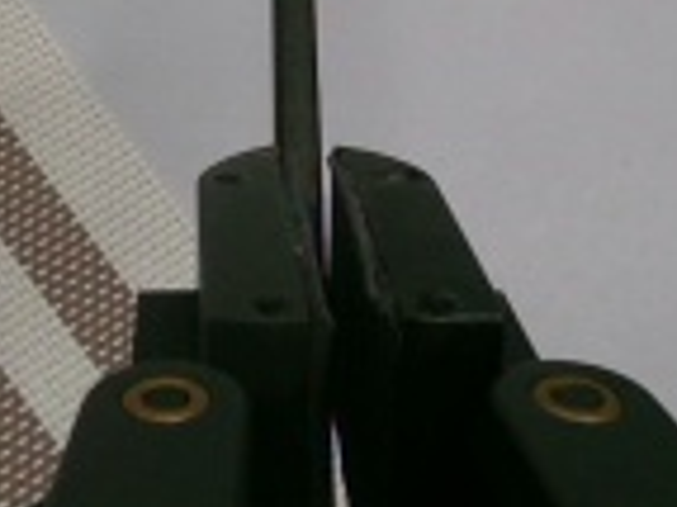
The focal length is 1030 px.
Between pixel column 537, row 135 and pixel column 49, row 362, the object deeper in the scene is pixel column 537, row 135.
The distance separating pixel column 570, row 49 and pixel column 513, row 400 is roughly 5.3 inches.
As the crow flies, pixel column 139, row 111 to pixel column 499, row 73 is 2.6 inches.
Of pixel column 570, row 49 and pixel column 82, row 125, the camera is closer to pixel column 82, row 125.
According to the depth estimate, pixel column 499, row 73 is 7.4 inches from the camera.
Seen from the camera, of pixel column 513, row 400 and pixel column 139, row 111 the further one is pixel column 139, row 111.
